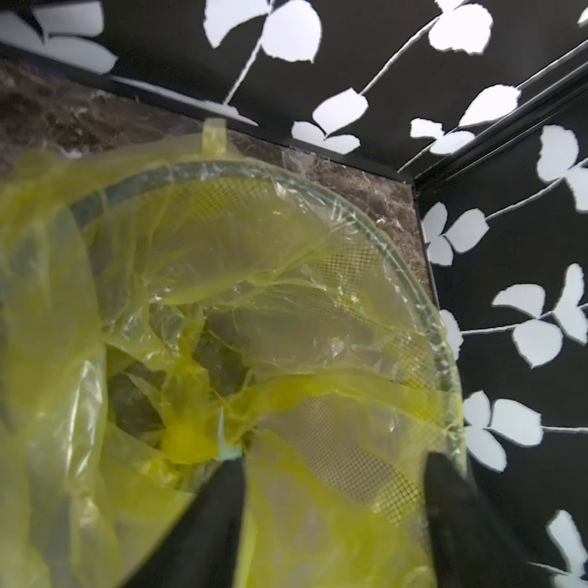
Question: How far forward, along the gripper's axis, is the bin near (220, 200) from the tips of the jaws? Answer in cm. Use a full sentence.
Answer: In the pointing direction, the distance still to close between the jaws and the bin near (220, 200) is 11.5 centimeters.

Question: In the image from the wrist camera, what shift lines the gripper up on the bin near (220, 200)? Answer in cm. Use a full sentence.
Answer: To face the bin near (220, 200) head-on, the hand should translate 5.6 centimeters to the left and 4.7 centimeters up.

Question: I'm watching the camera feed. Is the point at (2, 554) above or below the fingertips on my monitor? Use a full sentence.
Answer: The point at (2, 554) appears below the fingertips in the 2D image.

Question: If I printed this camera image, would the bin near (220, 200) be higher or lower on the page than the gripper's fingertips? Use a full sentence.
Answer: In the camera image, the bin near (220, 200) appears higher than the gripper's fingertips.

